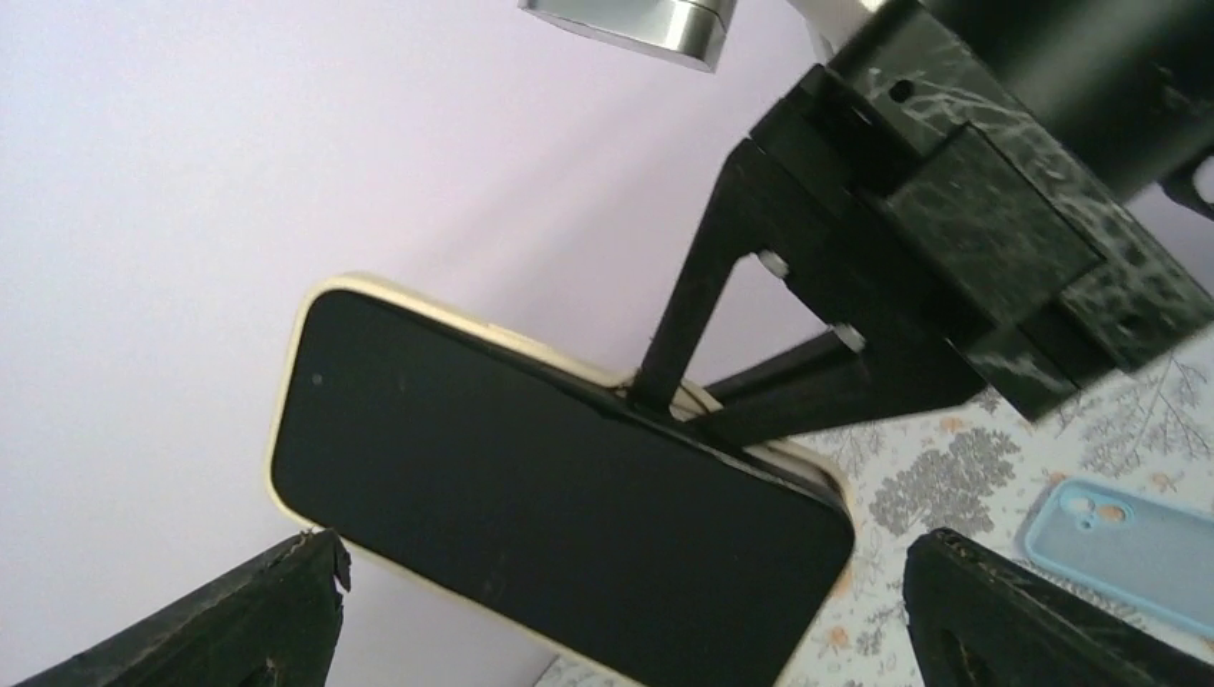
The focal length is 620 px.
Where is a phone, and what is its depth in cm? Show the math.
Location: (559, 501)
Opposite edges: (287, 393), (813, 618)
Apparent span = √((813 − 287)² + (618 − 393)²) = 572 px
Physical span ≈ 14.5 cm
Distance from the camera = focal length × physical span / apparent span = 620 × 14.5 / 572 = 15.7 cm
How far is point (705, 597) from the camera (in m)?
0.15
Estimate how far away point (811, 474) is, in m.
0.15
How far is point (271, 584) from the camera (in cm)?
7.6
